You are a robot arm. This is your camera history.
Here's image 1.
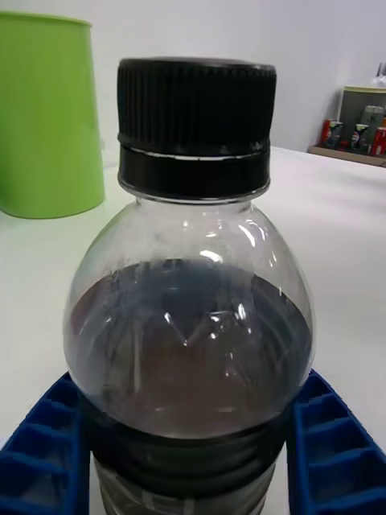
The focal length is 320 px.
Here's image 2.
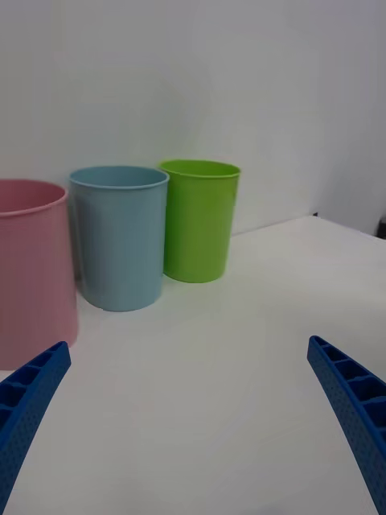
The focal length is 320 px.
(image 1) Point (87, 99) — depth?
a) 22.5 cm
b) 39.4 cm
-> b
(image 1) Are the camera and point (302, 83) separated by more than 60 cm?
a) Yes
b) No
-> a
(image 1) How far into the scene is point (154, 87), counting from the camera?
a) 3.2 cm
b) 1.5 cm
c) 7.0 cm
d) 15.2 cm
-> c
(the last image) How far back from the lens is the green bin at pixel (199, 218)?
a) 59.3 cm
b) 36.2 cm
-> a
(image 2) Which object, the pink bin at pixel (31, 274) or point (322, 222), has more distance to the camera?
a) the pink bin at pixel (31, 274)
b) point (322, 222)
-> b
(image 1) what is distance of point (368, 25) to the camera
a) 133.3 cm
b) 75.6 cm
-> a
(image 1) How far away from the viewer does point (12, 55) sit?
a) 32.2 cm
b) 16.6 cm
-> a
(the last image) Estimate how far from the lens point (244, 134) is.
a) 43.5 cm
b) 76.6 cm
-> b
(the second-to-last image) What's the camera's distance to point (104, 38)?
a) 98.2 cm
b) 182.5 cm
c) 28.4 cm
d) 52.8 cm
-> d
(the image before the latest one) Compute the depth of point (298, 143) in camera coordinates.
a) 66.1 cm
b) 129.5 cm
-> b
